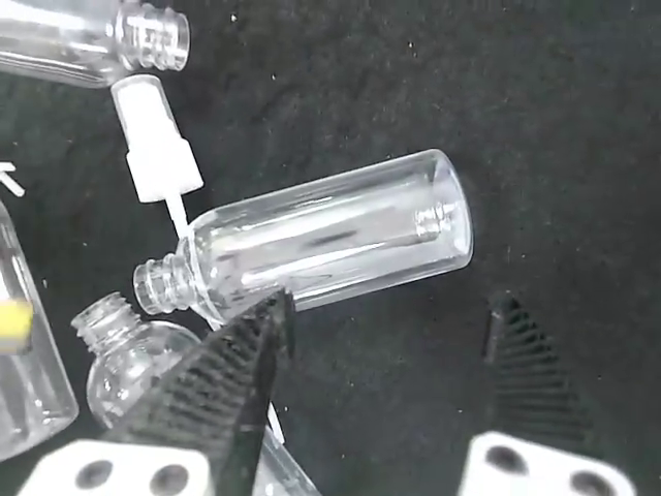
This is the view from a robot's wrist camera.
What is the distance between the camera and the white loose sprayer near (158, 155)?
About 16.5cm.
Along the viewing direction, how far away is pixel (171, 409)?
About 9.0cm.
Looking at this photo, what's the depth of pixel (503, 274)?
About 18.5cm.
